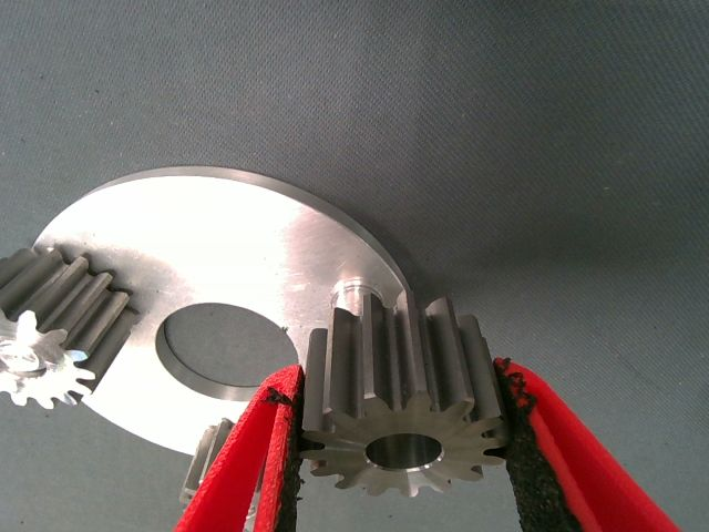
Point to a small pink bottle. The camera can't see the small pink bottle from here.
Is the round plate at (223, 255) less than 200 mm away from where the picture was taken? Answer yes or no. Yes
